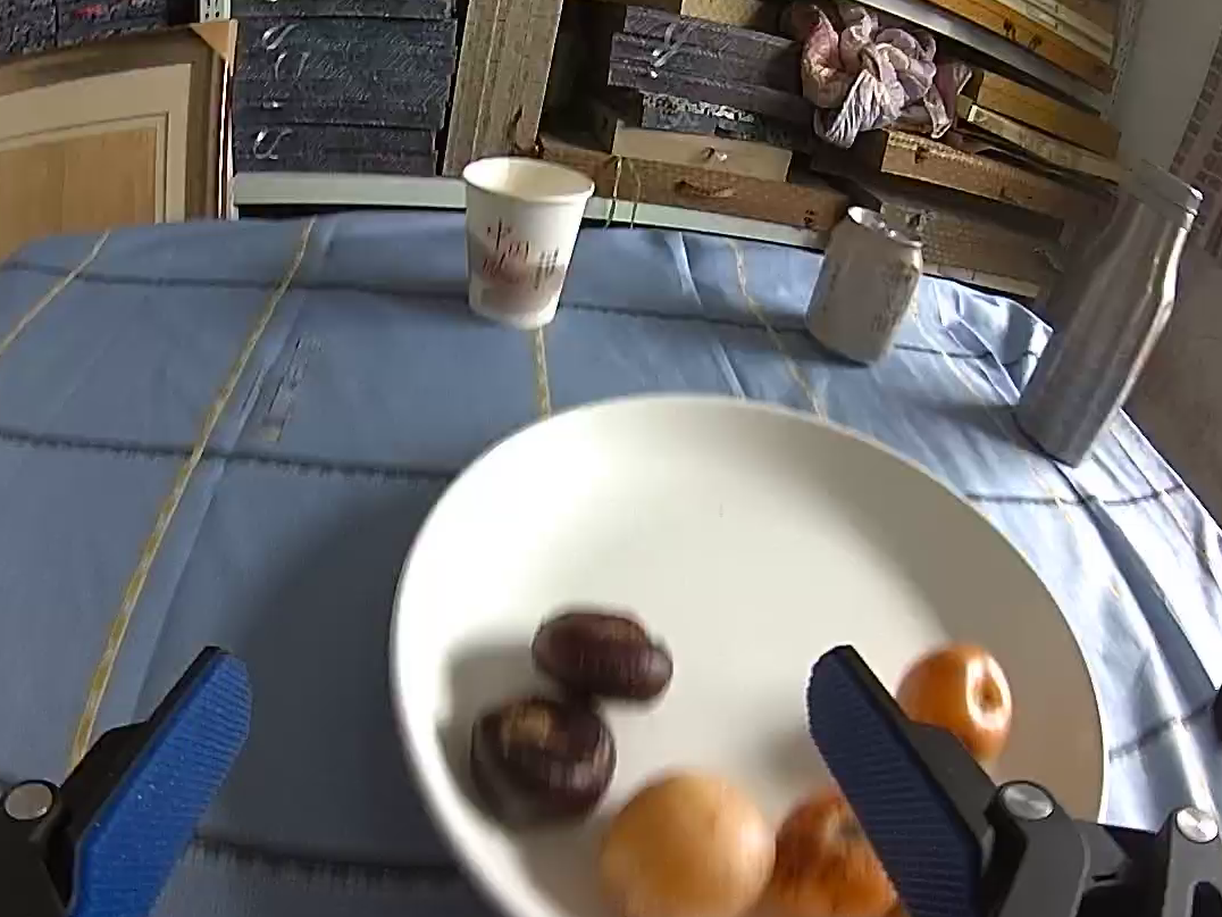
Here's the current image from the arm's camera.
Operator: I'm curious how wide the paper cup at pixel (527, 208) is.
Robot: approx. 6.0 cm
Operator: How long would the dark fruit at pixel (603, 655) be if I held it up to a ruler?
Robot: approx. 4.1 cm
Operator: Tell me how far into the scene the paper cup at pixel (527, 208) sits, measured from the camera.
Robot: approx. 34.4 cm
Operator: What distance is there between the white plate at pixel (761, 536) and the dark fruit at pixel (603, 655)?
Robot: approx. 11.9 cm
